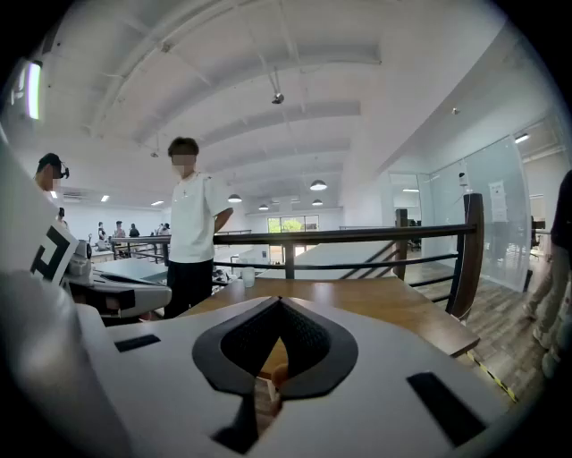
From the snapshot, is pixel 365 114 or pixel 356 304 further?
pixel 365 114

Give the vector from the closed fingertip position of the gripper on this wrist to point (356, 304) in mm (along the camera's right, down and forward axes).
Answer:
(305, 251, 364)

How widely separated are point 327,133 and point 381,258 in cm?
323.5

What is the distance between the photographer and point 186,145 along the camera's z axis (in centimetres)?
76.1

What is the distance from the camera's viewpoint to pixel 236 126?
8.623ft

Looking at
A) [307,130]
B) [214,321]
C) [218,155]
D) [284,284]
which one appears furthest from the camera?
[218,155]

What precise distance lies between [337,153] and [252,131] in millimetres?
2559

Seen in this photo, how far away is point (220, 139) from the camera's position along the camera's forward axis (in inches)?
114.41

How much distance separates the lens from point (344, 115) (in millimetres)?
2443

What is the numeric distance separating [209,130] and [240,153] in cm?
115.9

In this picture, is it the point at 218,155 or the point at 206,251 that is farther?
the point at 218,155

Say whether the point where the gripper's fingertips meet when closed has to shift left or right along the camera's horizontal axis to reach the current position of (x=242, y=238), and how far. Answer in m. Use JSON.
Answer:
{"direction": "left", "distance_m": 0.280}

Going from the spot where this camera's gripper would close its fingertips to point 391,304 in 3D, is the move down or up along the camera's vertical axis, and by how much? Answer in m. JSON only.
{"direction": "down", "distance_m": 0.247}

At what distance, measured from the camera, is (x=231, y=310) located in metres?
0.08

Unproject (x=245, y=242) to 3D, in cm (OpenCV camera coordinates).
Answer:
(-26.9, 9.4, 94.8)

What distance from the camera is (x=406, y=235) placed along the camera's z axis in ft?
2.28

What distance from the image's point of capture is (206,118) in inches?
86.44

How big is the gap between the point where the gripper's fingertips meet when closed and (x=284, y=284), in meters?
0.68

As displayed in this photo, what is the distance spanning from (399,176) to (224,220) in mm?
4062

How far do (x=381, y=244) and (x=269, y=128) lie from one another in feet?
11.32

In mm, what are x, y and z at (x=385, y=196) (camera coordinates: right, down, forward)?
(2493, -811, 2778)

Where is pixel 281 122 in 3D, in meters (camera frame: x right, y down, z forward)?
(-0.042, -2.510, 2.670)

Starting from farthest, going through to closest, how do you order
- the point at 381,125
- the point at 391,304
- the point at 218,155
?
the point at 218,155, the point at 381,125, the point at 391,304

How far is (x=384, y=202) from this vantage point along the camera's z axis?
2.79m

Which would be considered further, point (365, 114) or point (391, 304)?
point (365, 114)

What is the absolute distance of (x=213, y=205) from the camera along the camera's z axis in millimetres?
861

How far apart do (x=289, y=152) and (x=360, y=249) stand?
3334 millimetres
